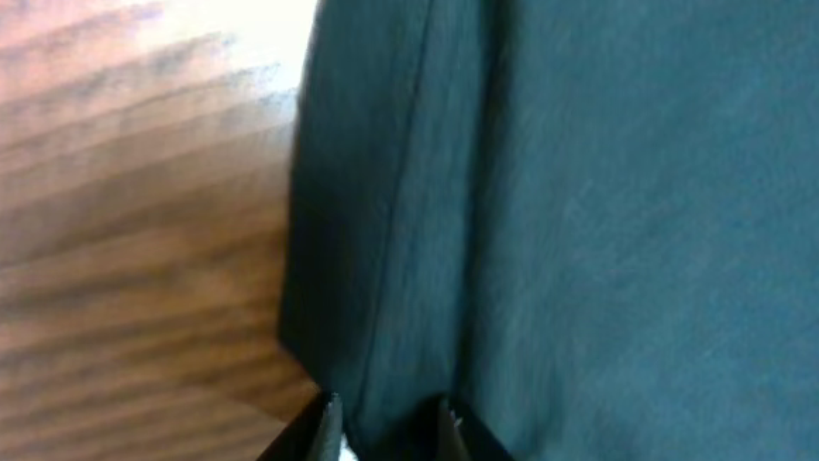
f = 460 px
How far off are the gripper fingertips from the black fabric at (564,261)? 0.050 m
